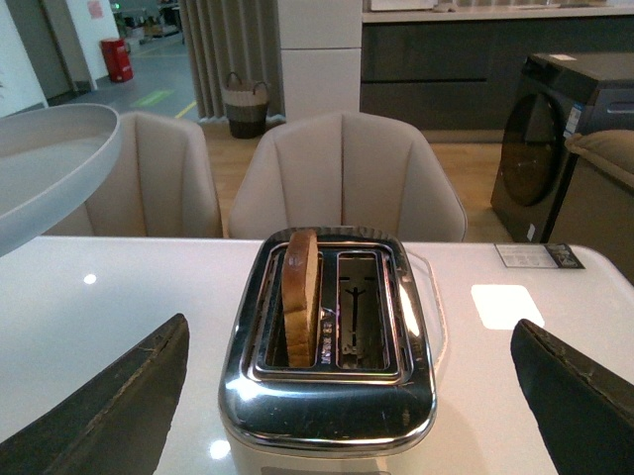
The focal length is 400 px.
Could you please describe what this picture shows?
A shiny toaster holding a slice of bread sits on a white table between two dark gripper fingers, with beige chairs, cabinets and a dark front-loading machine in the background.
The spot at pixel x=561, y=195 or the bread at pixel x=303, y=292: which one is farther away from the camera?
spot at pixel x=561, y=195
I'm checking: the spot at pixel x=308, y=197 further than 2000 millimetres from the camera?
no
What's nearer the camera in this picture, the spot at pixel x=154, y=221 or the spot at pixel x=305, y=256?
spot at pixel x=305, y=256
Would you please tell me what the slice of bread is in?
A slot of the toaster
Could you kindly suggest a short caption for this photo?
Bread in a toaster, seen from a gripper
Roughly how much farther back than the spot at pixel x=402, y=287 is the spot at pixel x=521, y=288 in mm? No need to be exact.
288
